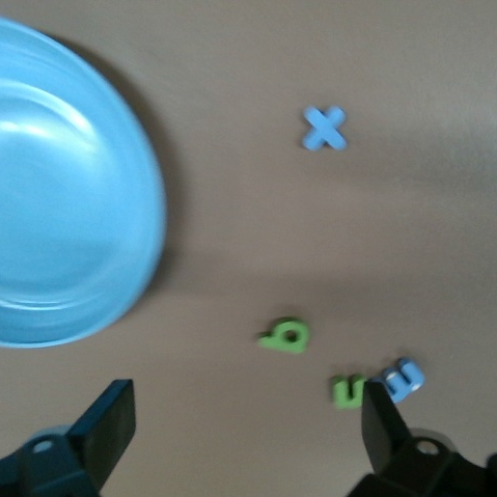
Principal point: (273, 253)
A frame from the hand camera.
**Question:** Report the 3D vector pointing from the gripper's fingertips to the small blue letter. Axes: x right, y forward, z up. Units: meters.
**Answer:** (0.107, 0.134, -0.031)

